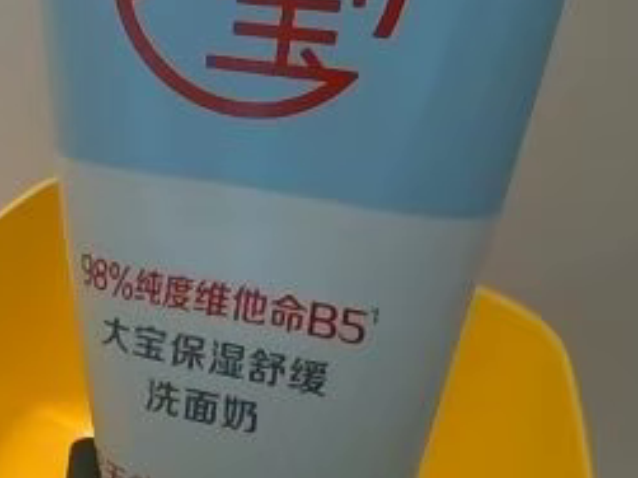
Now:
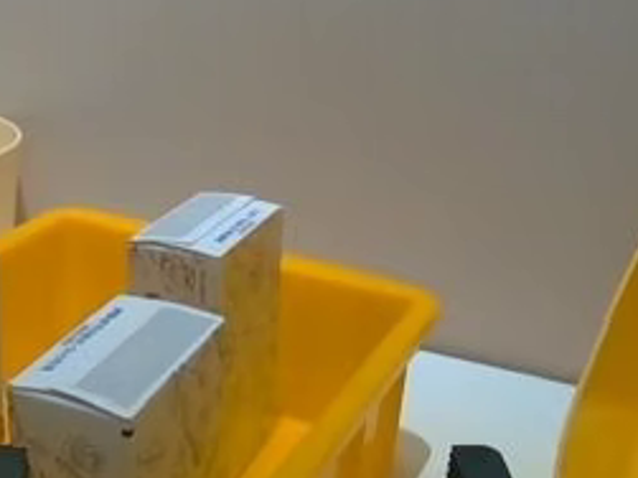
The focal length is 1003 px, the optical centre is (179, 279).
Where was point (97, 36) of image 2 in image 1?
out of view
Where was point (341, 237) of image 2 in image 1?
out of view
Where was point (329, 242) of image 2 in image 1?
out of view
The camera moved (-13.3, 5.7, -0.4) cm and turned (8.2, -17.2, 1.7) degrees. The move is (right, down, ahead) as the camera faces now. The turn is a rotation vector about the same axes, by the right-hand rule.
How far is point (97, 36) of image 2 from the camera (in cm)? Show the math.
Match in image 1: out of view, so can't triangulate
Depth ≈ 51.5 cm
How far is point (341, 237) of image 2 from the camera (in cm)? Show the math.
Match in image 1: out of view, so can't triangulate
Depth ≈ 49.9 cm
